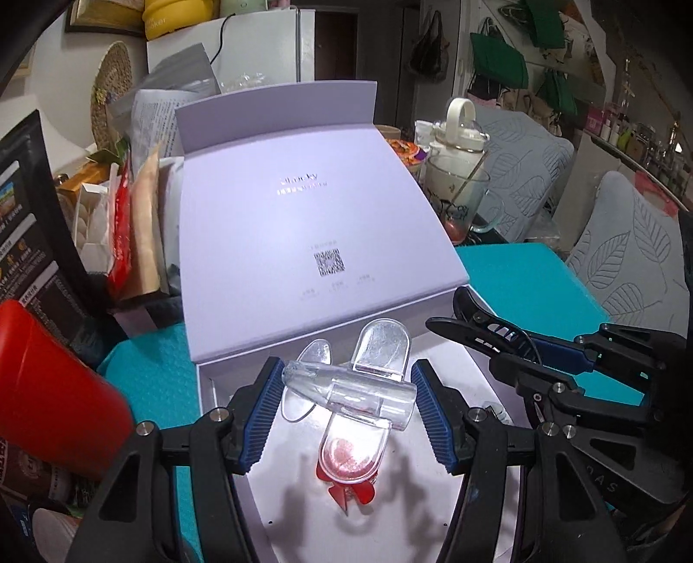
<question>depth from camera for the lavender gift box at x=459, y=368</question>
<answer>21.3 centimeters</answer>
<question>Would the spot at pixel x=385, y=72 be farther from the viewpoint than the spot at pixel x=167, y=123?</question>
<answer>yep</answer>
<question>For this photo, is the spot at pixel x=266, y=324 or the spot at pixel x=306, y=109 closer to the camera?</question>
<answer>the spot at pixel x=266, y=324</answer>
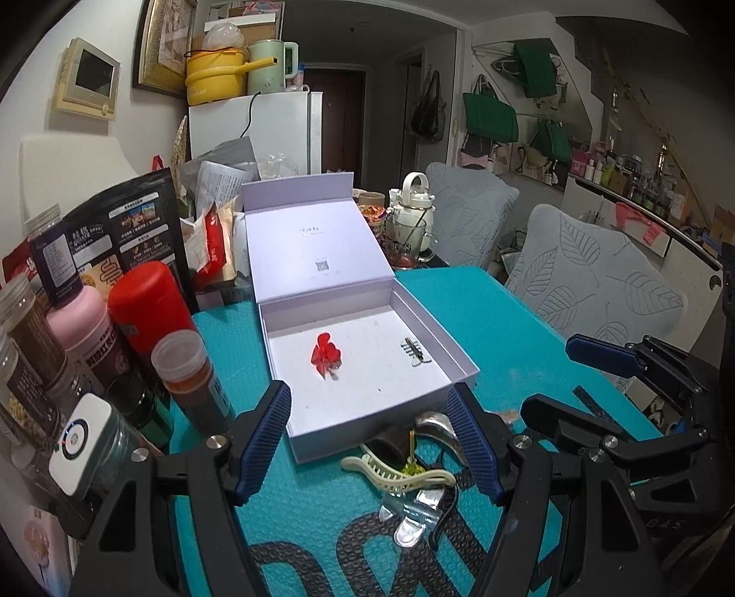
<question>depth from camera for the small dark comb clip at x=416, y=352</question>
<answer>39.1 centimeters</answer>
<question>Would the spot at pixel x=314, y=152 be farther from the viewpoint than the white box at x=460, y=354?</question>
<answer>yep</answer>
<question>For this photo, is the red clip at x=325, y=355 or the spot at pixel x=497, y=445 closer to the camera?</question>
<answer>the spot at pixel x=497, y=445</answer>
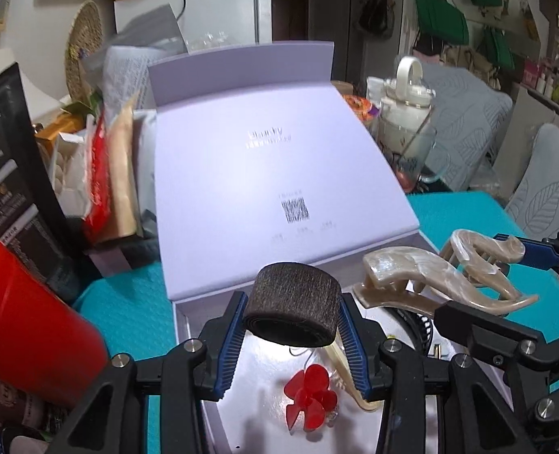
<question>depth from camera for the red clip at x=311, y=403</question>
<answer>13.7 centimeters</answer>
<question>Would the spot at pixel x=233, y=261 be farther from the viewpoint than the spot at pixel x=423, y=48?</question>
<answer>nope</answer>
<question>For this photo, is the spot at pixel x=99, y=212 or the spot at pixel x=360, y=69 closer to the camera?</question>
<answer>the spot at pixel x=99, y=212</answer>
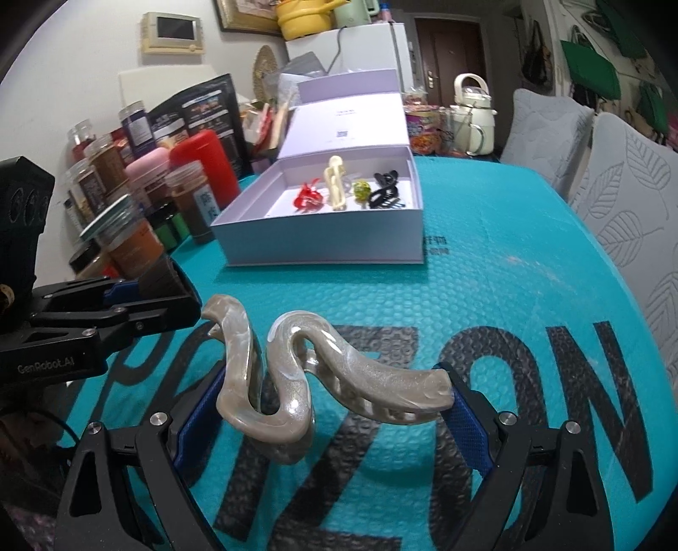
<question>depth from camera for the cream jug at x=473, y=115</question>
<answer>39.7 centimeters</answer>
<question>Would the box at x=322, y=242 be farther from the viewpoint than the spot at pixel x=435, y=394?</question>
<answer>yep</answer>
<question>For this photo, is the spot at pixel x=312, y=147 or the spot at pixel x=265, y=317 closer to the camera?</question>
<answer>the spot at pixel x=265, y=317</answer>
